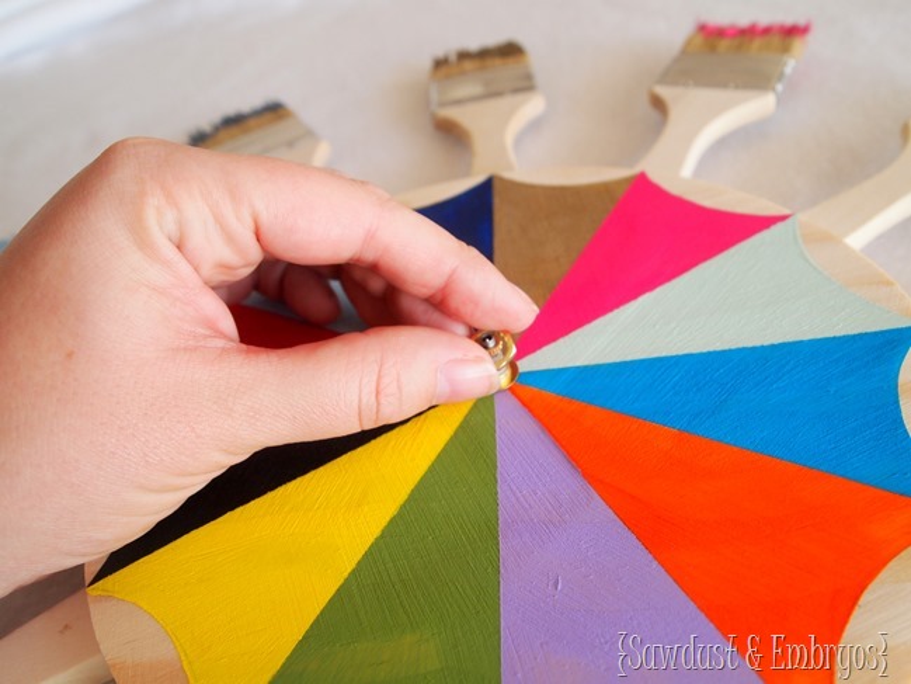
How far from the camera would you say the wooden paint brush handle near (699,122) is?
Roughly 49.3cm
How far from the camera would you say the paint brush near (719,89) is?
Roughly 50.3cm
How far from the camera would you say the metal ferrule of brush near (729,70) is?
Roughly 50.8cm
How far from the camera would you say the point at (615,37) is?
Roughly 57.8cm
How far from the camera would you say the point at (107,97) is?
Roughly 61.4cm
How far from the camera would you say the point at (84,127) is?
Roughly 59.9cm
